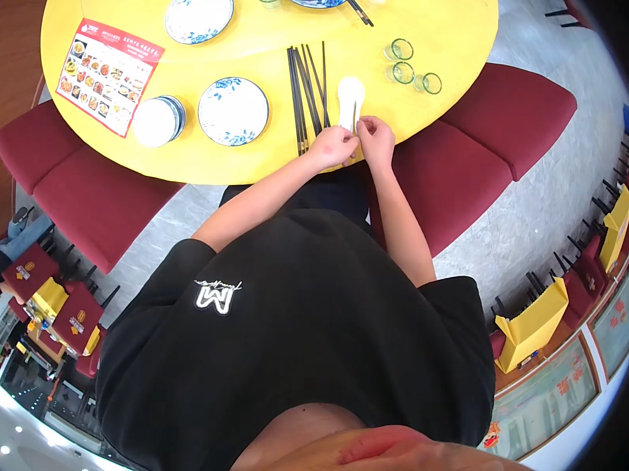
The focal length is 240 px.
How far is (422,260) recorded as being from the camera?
39.5 cm

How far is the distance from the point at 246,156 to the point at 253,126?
84mm

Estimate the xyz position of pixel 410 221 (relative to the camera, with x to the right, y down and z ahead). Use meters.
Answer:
(0.180, -0.025, 0.425)

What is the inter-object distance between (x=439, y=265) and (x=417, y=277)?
1.597 metres

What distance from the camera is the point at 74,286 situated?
1.228 m

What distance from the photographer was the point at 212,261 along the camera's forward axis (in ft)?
0.886

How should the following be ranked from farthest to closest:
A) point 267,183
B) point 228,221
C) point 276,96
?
point 276,96, point 267,183, point 228,221

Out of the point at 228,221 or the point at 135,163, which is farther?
the point at 135,163

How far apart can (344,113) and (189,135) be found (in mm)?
381

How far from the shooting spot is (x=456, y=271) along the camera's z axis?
1718mm

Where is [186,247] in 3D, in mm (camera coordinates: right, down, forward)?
(-182, 18, 310)

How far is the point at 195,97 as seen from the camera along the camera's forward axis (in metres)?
0.449

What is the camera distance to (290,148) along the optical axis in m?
0.547

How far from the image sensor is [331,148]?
1.365ft

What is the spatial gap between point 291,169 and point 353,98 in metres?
0.248

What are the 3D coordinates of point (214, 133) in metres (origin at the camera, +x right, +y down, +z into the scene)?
(-0.226, -0.239, 0.490)

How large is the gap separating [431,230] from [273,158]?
40.1 centimetres

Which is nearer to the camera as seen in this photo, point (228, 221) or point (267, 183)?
point (228, 221)

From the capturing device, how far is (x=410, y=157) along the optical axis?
0.543 metres

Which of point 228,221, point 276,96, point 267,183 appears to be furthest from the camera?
point 276,96

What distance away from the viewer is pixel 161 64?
0.384 metres

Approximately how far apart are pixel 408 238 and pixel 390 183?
0.113 metres
